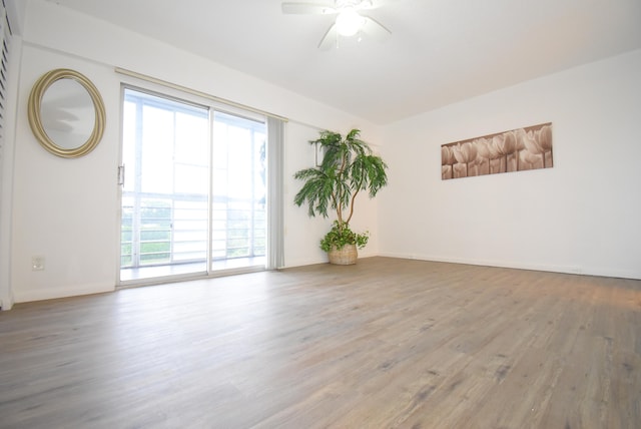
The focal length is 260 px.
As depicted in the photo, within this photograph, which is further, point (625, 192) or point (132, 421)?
point (625, 192)

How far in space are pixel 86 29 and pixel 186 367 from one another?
3370 millimetres

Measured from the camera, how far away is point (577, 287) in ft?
9.28

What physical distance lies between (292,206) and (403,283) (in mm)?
2157

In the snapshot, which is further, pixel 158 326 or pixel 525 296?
pixel 525 296

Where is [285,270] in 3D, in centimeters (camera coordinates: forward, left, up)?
(400, 53, -85)

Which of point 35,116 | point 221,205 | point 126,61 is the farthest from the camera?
point 221,205

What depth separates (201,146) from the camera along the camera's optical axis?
4.81 m

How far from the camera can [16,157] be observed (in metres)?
2.32

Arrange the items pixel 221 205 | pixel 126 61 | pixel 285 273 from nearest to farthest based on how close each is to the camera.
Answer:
pixel 126 61 < pixel 285 273 < pixel 221 205

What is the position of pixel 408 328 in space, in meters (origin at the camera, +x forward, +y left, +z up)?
(1.75, -0.59, -0.76)

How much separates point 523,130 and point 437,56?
6.18ft

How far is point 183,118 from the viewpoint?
4742 millimetres

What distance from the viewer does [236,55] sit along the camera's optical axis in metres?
3.32

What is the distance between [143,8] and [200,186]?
2.91 meters

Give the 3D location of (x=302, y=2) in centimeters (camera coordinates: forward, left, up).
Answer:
(248, 17, 201)

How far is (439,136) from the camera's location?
494 centimetres

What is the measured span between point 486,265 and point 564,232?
1103mm

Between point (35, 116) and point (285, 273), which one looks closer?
point (35, 116)

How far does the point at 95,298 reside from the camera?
8.02 feet

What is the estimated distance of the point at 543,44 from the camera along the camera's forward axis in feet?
10.2

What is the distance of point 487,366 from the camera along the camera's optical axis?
128 cm

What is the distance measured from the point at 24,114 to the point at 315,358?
327 centimetres
